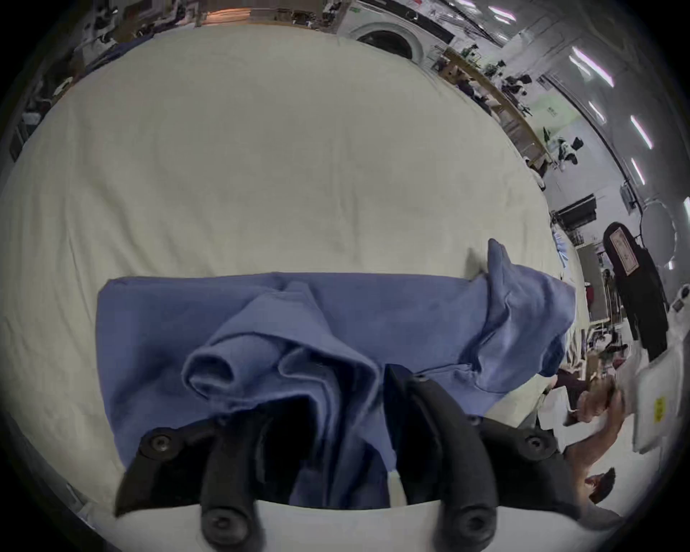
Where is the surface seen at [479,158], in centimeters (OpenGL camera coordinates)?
(25.7, 22.7, -29.4)

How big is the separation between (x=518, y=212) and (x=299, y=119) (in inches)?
16.73

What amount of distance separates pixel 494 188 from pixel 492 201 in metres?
0.05

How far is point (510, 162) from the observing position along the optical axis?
0.42 metres

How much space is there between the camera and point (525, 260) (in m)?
0.26

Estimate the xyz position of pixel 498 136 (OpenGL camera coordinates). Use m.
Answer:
(0.548, 0.503, -0.481)

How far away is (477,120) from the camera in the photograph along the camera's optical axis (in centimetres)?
41.6

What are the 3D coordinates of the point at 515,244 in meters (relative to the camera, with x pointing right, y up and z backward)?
(0.281, 0.054, -0.260)

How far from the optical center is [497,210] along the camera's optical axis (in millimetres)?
256

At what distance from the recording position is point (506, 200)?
0.29 meters

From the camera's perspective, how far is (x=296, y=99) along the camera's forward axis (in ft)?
0.52

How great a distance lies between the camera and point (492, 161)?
327 mm

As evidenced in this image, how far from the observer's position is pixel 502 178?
1.053 ft

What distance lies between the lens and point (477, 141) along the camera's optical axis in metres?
0.33
